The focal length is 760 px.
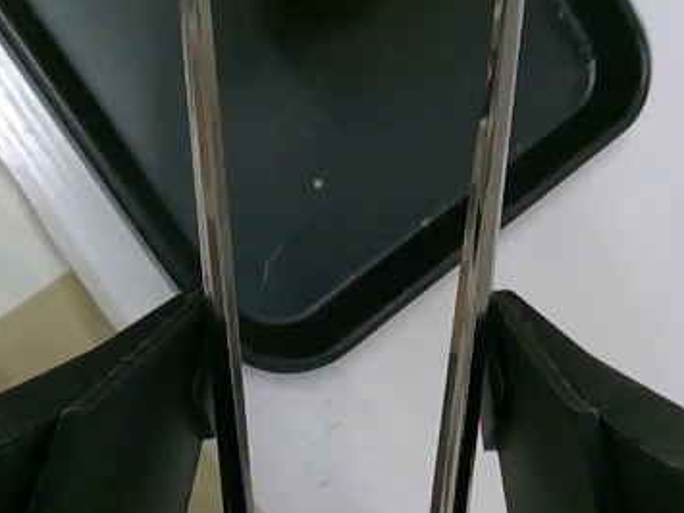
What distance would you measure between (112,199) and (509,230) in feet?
0.566

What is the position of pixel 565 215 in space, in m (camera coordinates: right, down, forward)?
(0.106, -0.020, 0.354)

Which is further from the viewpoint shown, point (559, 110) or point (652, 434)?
point (559, 110)

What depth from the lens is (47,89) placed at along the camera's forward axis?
0.269 m

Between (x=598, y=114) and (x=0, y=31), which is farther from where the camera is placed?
(x=598, y=114)

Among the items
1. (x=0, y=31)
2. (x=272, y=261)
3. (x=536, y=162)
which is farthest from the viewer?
(x=536, y=162)

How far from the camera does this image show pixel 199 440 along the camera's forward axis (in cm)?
14.1

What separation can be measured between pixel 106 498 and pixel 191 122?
0.211 metres

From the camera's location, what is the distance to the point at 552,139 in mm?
346

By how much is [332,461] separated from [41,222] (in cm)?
14.8

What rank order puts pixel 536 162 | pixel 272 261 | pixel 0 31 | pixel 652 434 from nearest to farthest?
1. pixel 652 434
2. pixel 0 31
3. pixel 272 261
4. pixel 536 162

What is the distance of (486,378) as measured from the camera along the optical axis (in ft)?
0.469

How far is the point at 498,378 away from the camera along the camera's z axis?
13.3cm

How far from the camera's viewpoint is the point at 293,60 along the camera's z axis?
307 millimetres

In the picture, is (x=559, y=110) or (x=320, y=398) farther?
(x=559, y=110)

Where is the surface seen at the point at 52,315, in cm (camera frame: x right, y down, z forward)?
(-10.0, 2.0, 26.9)

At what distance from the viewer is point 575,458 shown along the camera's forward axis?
82 mm

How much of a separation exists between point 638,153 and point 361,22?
0.515 feet

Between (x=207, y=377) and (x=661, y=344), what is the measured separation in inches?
11.77

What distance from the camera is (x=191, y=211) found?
294 mm

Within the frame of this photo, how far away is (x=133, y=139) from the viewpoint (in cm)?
28.6

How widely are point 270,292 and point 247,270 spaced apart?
1.3 centimetres

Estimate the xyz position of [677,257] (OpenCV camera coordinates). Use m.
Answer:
(0.171, 0.000, 0.379)
